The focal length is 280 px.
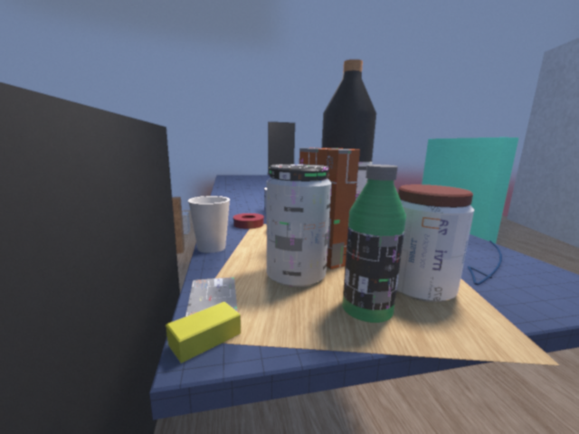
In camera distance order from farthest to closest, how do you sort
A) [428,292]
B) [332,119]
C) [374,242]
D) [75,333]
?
[75,333]
[332,119]
[428,292]
[374,242]

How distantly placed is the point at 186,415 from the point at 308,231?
4.145ft

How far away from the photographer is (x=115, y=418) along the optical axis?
75.7 centimetres

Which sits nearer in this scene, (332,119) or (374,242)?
(374,242)

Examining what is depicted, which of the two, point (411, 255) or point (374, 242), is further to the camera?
point (411, 255)

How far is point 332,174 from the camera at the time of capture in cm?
39.3

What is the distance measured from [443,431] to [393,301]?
49.69 inches

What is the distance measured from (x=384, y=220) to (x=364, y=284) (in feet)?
0.23

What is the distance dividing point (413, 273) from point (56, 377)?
0.64 m

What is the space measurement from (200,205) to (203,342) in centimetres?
24.5

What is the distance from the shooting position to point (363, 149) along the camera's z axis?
44.6 cm

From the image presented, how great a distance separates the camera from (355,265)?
0.29 meters

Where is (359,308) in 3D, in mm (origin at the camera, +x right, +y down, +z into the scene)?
(74, 97, 297)

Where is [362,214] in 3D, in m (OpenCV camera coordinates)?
(0.072, -0.002, 0.277)

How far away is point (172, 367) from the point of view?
0.23 meters

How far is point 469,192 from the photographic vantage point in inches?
12.77

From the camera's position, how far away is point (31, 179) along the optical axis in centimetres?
46.2

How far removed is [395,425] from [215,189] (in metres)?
1.22

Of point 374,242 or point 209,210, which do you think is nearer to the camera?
point 374,242

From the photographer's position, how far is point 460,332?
0.28 m

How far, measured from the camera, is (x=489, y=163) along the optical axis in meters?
2.32

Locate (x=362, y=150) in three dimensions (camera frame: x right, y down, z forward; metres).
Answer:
(0.116, -0.106, 0.446)

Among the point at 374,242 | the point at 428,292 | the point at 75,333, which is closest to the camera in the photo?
the point at 374,242
